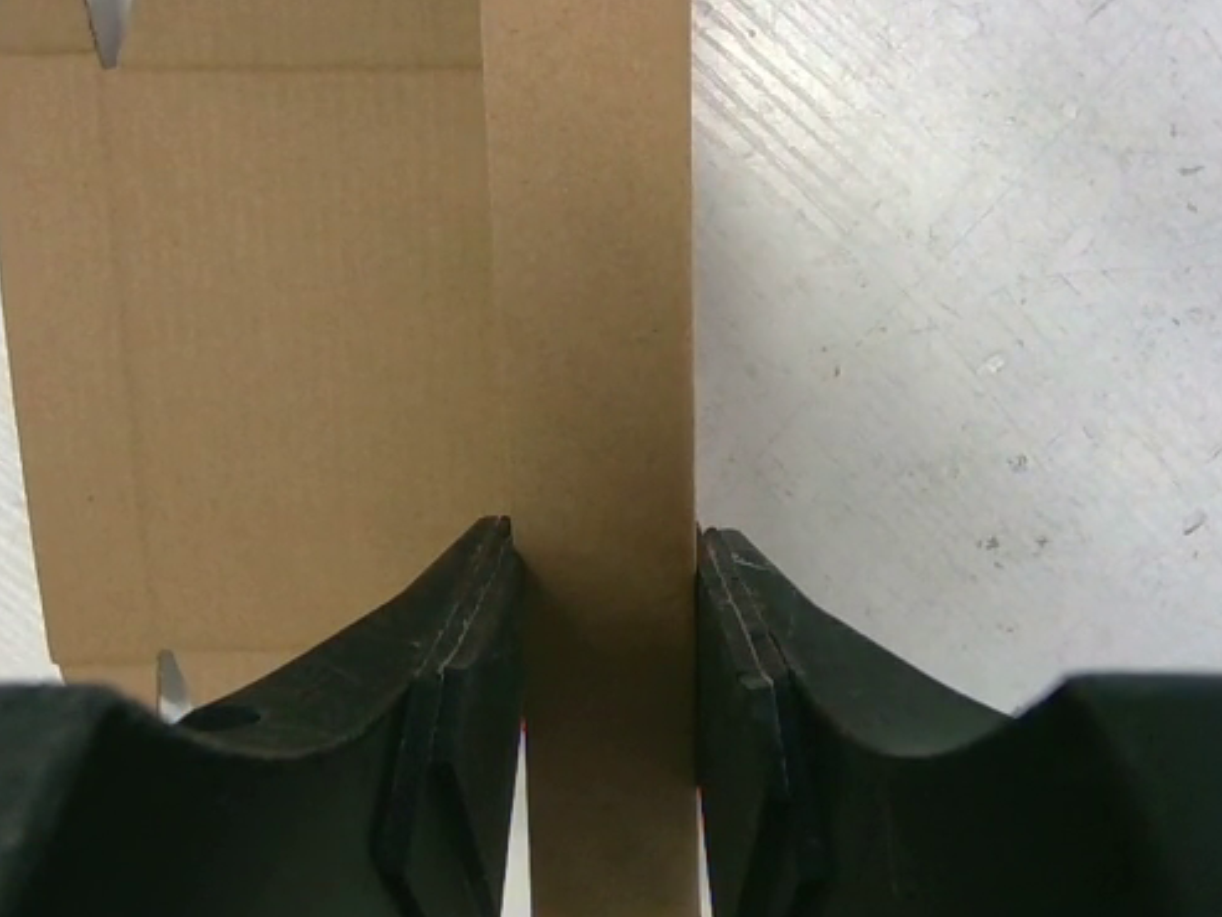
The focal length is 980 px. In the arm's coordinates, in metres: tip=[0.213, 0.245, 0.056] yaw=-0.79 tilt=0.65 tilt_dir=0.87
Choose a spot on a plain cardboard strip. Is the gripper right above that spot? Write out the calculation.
Plain cardboard strip: at (586, 53)
Spot straight below the gripper: (593, 506)
Error right in the image ≈ 0.001 m
Error up in the image ≈ 0.064 m
Image right, in the arm's axes = (cos(yaw), sin(yaw)) = (cos(-0.79), sin(-0.79)) = (0.704, -0.710)
Image up, in the arm's axes = (-sin(yaw), cos(yaw)) = (0.710, 0.704)
Move = error right * image right + error up * image up = 0.001 * (0.704, -0.710) + 0.064 * (0.710, 0.704) = (0.046, 0.044) m
New position = tip + move = (0.213, 0.245) + (0.046, 0.044) = (0.259, 0.289) m
Length of the move = sqrt(0.046^2 + 0.044^2) = 0.064 m
Lined up (within 0.02 m)? 0.064 >= 0.02, so no
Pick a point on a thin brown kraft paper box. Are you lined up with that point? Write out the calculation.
Thin brown kraft paper box: at (345, 251)
Spot straight below the gripper: (593, 506)
Error right in the image ≈ -0.055 m
Error up in the image ≈ 0.033 m
Image right, in the arm's axes = (cos(yaw), sin(yaw)) = (cos(-0.79), sin(-0.79)) = (0.704, -0.710)
Image up, in the arm's axes = (-sin(yaw), cos(yaw)) = (0.710, 0.704)
Move = error right * image right + error up * image up = -0.055 * (0.704, -0.710) + 0.033 * (0.710, 0.704) = (-0.015, 0.062) m
New position = tip + move = (0.213, 0.245) + (-0.015, 0.062) = (0.198, 0.307) m
Length of the move = sqrt((-0.015)^2 + 0.062^2) = 0.064 m
Lined up (within 0.02 m)? 0.064 >= 0.02, so no
